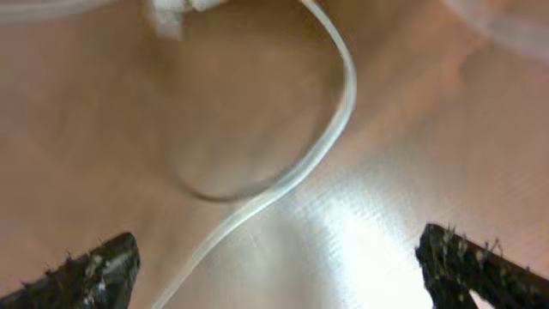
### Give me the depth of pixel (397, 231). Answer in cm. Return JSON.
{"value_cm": 16.5}

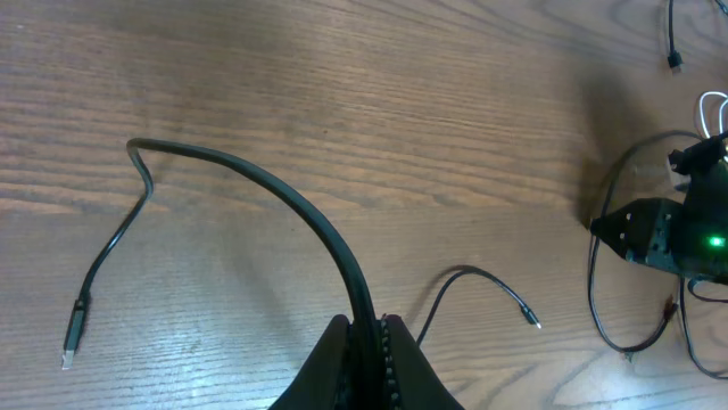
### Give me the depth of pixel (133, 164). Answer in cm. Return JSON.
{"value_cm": 28.6}

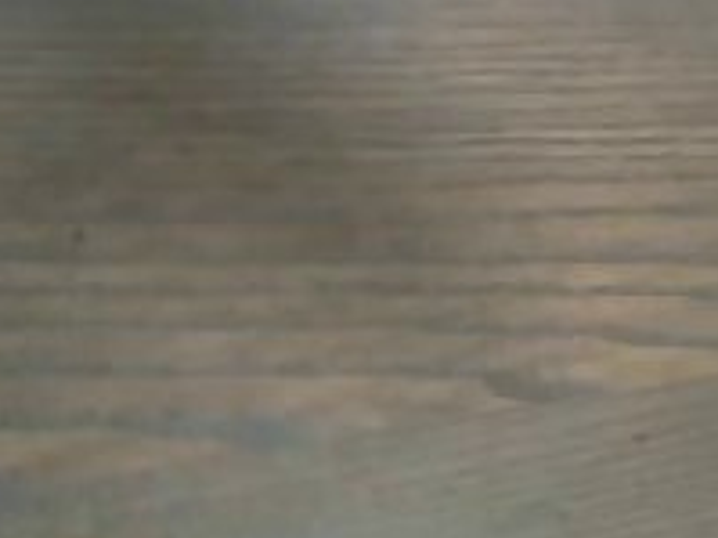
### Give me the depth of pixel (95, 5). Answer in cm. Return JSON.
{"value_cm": 38.6}

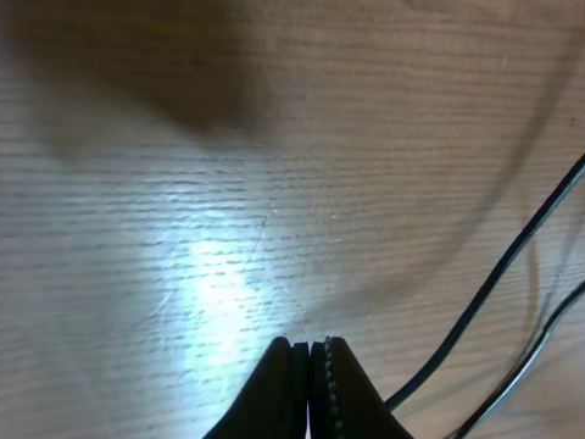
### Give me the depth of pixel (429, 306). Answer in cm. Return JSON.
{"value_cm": 19.1}

